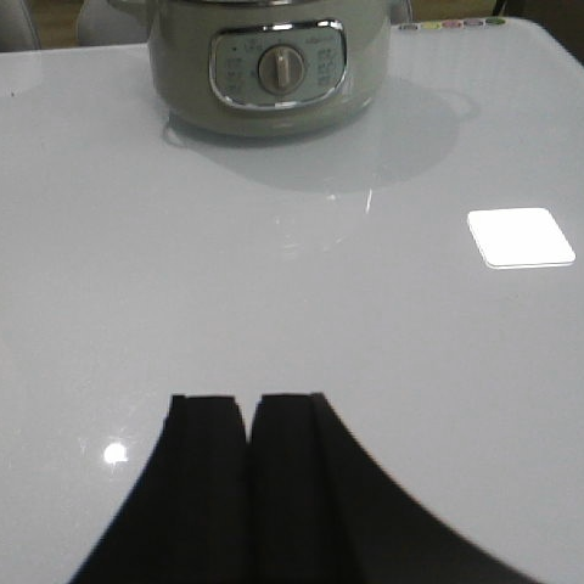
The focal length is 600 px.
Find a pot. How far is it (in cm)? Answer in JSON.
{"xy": [241, 67], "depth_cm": 51.7}
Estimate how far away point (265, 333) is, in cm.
39.7
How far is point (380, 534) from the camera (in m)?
0.08
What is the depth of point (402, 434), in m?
0.34
